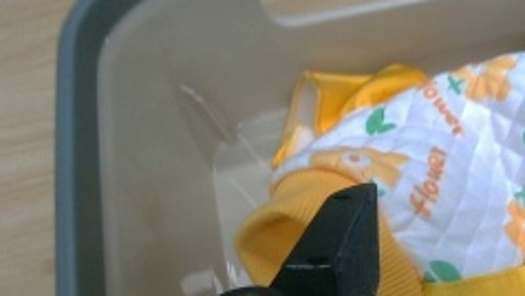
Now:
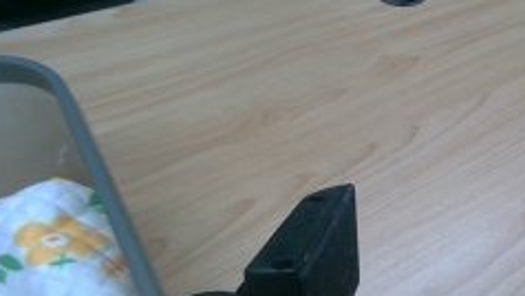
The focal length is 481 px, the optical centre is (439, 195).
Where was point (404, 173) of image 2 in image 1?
out of view
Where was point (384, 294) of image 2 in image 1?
out of view
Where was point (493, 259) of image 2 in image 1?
out of view
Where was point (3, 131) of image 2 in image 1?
out of view
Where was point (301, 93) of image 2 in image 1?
out of view
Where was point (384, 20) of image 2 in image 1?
out of view
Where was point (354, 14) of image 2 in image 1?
out of view
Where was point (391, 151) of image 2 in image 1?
out of view
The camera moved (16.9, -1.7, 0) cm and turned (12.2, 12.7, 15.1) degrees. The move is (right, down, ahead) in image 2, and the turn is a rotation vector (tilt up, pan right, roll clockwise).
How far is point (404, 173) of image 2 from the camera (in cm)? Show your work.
Match in image 1: out of view, so can't triangulate
Depth by eye ≈ 30.2 cm
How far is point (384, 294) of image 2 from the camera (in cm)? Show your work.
Match in image 1: out of view, so can't triangulate
Depth by eye ≈ 25.0 cm
